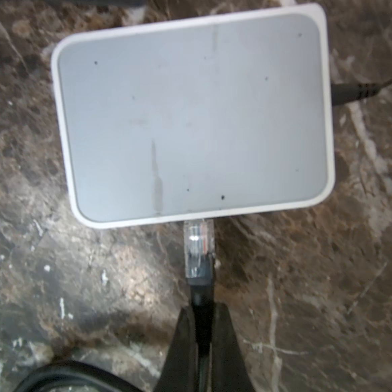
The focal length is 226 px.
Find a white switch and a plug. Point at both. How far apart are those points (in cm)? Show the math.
White switch: pixel (192, 118), depth ≈ 9.0 cm
Plug: pixel (198, 247), depth ≈ 9.1 cm
Gap across the image ≈ 4.8 cm
Depth gap = 9.1 - 9.0 = 0.1 cm
Total distance = √(gap across the image² + depth gap²) = √(4.8² + 0.1²) = 4.8 cm
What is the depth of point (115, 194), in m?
0.094
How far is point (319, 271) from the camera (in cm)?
11.2
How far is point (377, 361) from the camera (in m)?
0.115
